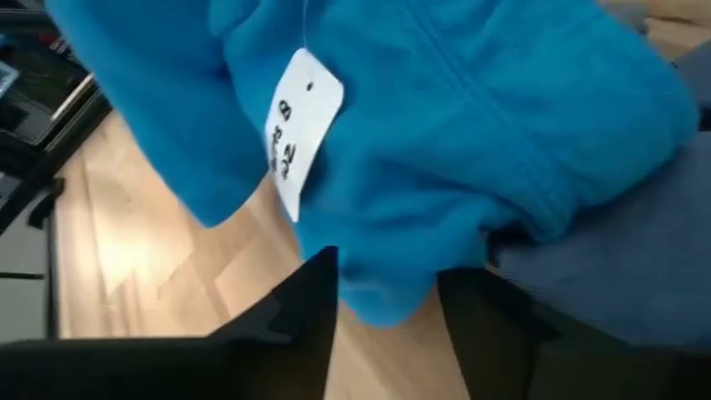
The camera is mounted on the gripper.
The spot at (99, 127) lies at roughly 42.8 cm from the camera.
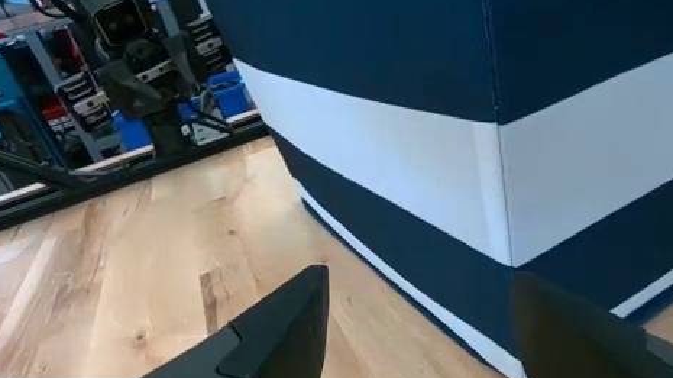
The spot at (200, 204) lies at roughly 55.8 cm from the camera.
